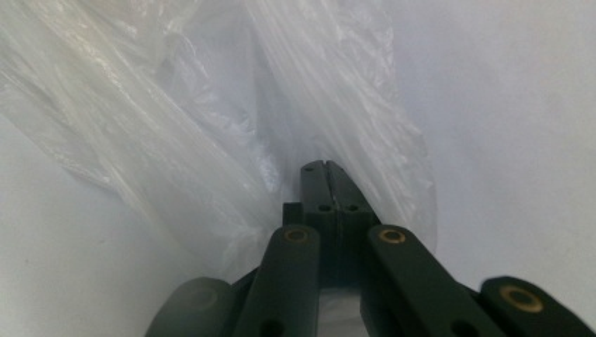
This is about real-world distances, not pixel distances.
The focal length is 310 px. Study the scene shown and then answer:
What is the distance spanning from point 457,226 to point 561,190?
0.047 m

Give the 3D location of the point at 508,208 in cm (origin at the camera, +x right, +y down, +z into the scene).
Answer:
(8.8, 1.7, 12.7)

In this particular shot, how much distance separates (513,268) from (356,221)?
0.092 meters

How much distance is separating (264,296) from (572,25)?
0.179 m

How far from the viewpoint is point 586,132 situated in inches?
5.32

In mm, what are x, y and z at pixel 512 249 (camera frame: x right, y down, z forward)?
(89, 34, 126)

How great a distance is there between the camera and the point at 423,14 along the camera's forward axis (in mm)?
125

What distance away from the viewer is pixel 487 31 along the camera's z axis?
0.130m

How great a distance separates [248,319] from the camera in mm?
49

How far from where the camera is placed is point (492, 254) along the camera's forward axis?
0.127 meters

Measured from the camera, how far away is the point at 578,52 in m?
0.138

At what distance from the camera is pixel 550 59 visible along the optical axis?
135mm

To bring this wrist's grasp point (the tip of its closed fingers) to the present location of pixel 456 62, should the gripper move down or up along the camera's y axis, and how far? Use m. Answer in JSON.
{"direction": "up", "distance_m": 0.051}

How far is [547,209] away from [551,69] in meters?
0.062

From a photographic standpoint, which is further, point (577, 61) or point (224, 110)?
point (577, 61)

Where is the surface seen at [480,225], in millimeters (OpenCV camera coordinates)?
(77, 24, 128)

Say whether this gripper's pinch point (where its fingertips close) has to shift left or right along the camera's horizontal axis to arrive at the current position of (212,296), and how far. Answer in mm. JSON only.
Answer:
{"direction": "left", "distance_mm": 24}

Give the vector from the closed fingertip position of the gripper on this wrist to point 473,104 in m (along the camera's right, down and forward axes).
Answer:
(0.065, -0.033, 0.015)

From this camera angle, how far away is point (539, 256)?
12.6 centimetres

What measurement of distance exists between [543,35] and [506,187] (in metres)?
0.071

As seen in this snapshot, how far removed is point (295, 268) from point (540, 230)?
0.122 meters

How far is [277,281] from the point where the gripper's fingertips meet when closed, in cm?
5.9

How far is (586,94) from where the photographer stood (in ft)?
0.449
